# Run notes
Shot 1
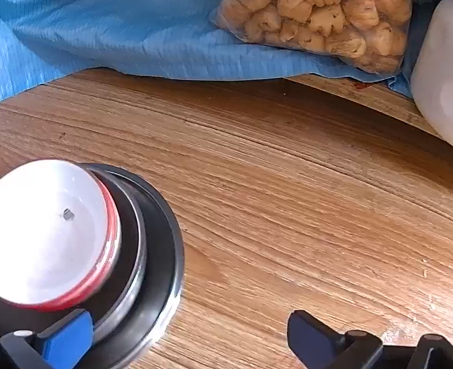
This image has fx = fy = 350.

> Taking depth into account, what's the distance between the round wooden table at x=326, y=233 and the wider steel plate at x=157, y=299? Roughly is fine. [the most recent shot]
14 cm
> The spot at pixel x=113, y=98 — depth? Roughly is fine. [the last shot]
36 cm
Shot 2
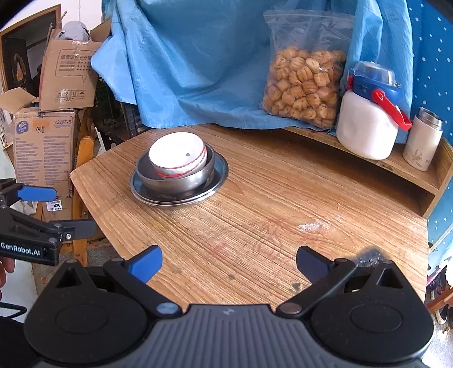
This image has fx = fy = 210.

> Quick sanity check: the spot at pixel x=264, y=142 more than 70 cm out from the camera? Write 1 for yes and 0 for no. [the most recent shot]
0
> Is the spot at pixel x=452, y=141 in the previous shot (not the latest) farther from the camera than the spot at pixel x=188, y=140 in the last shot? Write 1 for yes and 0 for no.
0
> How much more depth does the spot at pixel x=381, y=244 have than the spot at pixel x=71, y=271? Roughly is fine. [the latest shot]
19 cm
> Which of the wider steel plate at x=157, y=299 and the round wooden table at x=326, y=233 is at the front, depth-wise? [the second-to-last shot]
the wider steel plate
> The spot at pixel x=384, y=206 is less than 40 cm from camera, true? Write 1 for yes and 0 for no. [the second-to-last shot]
1
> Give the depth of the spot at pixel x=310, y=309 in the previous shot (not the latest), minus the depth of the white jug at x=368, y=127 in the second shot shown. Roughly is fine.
-4 cm
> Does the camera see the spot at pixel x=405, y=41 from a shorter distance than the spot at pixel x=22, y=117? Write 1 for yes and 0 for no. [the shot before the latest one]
1
